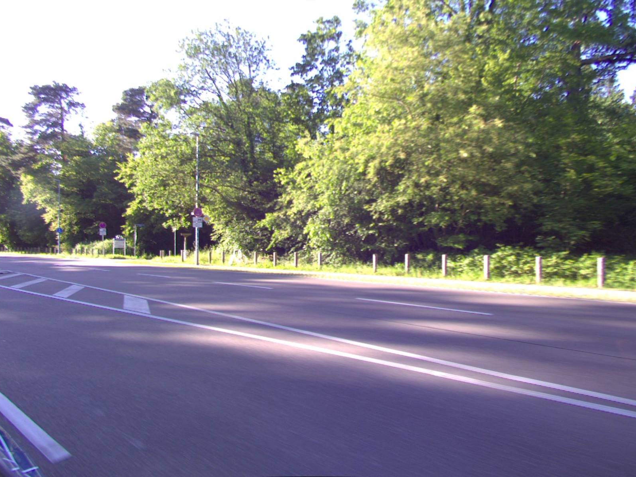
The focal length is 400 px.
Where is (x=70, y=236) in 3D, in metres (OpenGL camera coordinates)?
(-30.70, 0.20, -48.88)

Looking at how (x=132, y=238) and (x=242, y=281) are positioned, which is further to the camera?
(x=132, y=238)

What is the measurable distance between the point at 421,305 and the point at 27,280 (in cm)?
1728

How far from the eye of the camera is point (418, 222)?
16284 mm

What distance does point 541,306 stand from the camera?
8278mm

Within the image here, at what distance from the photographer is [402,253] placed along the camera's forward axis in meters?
18.9

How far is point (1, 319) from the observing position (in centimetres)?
798

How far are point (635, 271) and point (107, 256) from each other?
42292mm

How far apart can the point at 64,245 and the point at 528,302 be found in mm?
55131

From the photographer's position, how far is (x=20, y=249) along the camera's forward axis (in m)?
65.0

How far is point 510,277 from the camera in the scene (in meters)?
14.4

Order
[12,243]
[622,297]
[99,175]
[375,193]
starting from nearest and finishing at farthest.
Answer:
[622,297] → [375,193] → [99,175] → [12,243]

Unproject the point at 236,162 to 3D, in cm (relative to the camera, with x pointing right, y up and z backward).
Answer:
(-604, 549, -2932)

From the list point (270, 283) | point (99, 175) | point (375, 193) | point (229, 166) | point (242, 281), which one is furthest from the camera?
point (99, 175)

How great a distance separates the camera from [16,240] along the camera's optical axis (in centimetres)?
6471

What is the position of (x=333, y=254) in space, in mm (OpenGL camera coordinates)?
(941, -935, -23474)

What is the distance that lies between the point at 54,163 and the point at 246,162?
33037 millimetres

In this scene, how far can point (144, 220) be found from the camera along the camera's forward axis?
4396 cm

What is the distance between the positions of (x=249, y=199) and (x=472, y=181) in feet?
54.6

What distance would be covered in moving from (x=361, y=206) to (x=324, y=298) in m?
8.81

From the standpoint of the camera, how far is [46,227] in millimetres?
56078

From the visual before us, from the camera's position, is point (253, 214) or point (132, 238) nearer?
point (253, 214)

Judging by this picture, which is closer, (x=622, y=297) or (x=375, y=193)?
(x=622, y=297)
